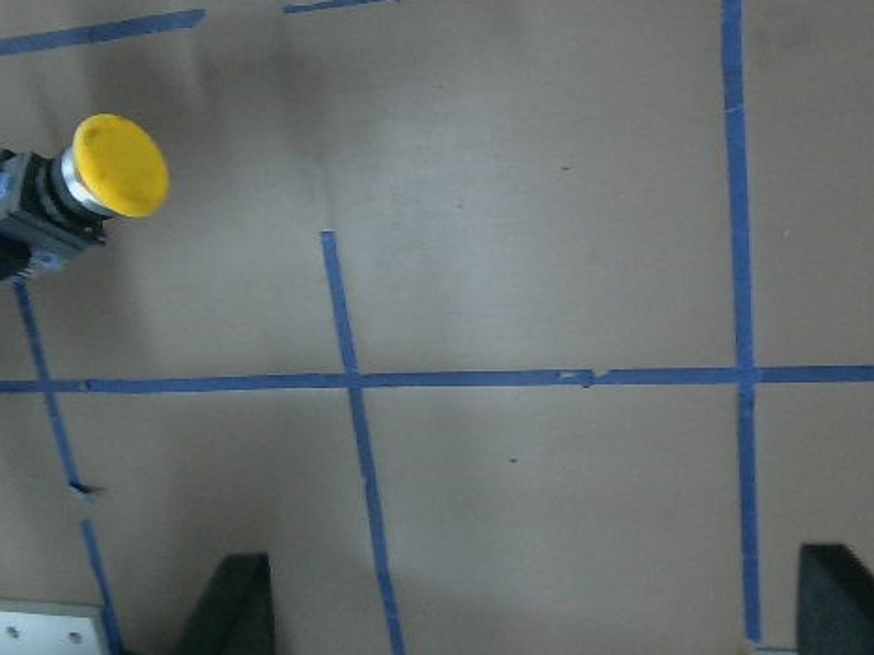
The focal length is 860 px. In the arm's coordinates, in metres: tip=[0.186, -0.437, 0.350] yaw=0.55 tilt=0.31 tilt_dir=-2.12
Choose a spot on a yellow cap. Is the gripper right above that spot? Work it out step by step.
Yellow cap: at (118, 159)
Where the gripper would land: (656, 220)
Error right in the picture: about -0.208 m
Error up in the picture: about 0.053 m
Picture right, in the arm's axes = (cos(yaw), sin(yaw)) = (cos(0.55), sin(0.55)) = (0.853, 0.523)
Picture up, in the arm's axes = (-sin(yaw), cos(yaw)) = (-0.523, 0.853)
Move = error right * picture right + error up * picture up = -0.208 * (0.853, 0.523) + 0.053 * (-0.523, 0.853) = (-0.205, -0.064) m
New position = tip + move = (0.186, -0.437) + (-0.205, -0.064) = (-0.019, -0.501) m
Distance to move = sqrt((-0.205)^2 + (-0.064)^2) = 0.215 m
Lined up (within 0.02 m)? 0.215 >= 0.02, so no
